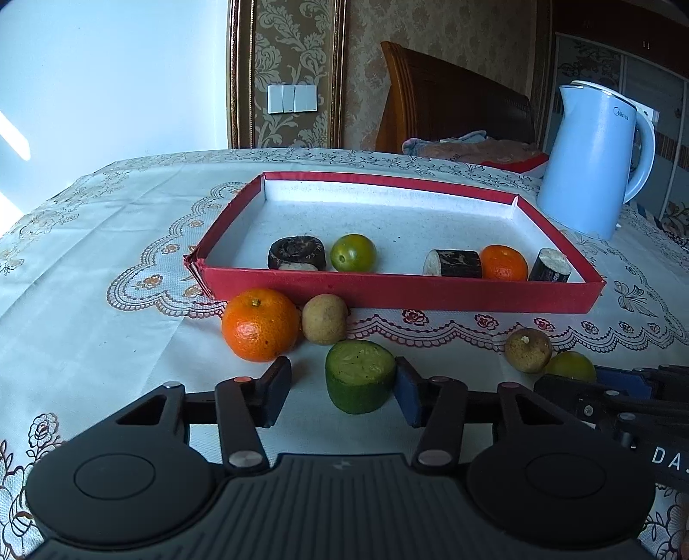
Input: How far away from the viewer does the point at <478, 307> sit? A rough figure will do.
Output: 22 centimeters
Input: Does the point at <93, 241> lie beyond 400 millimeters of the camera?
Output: nope
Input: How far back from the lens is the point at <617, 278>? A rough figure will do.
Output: 28 centimeters
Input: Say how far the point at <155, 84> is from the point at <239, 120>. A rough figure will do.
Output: 27 centimeters
